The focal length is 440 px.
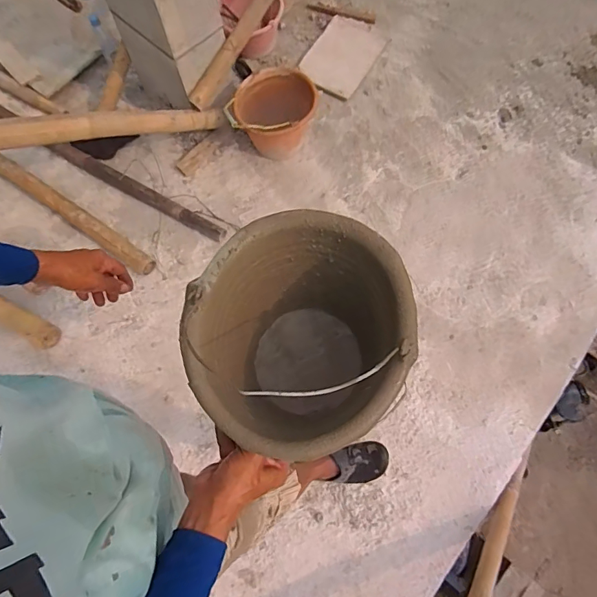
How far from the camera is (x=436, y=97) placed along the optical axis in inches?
67.71

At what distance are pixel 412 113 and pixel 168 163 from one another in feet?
3.02

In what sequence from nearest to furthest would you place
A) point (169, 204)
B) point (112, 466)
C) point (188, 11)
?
1. point (112, 466)
2. point (188, 11)
3. point (169, 204)

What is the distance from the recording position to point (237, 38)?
4.725ft

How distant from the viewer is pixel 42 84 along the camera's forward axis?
1715mm

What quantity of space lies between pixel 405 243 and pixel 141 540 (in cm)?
131.6

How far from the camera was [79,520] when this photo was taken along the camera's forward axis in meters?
0.32

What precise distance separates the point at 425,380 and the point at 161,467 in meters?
1.03

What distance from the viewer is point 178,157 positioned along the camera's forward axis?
1637mm

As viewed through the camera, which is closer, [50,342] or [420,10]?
[50,342]

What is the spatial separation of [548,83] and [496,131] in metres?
0.32

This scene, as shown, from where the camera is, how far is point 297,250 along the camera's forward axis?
21.25 inches

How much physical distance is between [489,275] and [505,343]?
0.765ft

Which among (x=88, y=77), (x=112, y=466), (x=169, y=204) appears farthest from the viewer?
(x=88, y=77)

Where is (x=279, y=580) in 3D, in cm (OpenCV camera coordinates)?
(-5.4, 79.8, 118.0)

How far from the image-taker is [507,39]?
1776 mm

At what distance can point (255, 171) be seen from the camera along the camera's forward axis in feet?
5.35

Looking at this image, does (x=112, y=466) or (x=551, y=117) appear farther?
(x=551, y=117)

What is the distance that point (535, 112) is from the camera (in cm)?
168.4

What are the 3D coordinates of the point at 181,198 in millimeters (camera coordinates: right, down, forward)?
(-410, -345, 1585)

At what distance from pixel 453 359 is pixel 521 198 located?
0.65 meters

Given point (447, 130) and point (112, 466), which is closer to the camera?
point (112, 466)

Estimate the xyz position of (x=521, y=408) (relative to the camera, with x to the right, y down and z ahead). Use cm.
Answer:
(69.8, 34.7, 134.1)
